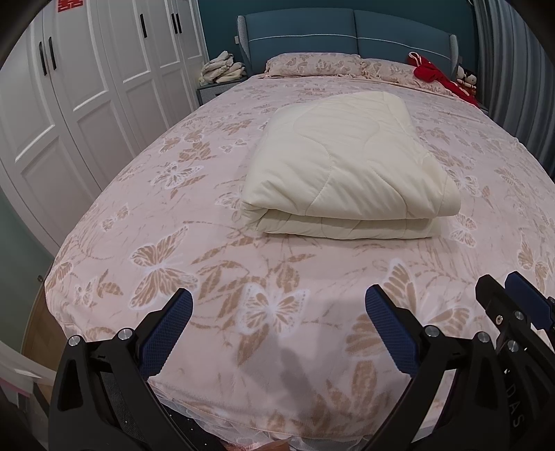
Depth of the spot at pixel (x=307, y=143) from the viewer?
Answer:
22 centimetres.
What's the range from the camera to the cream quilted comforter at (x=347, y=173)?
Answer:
19 centimetres.
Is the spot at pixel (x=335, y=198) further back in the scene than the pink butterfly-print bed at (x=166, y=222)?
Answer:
No.
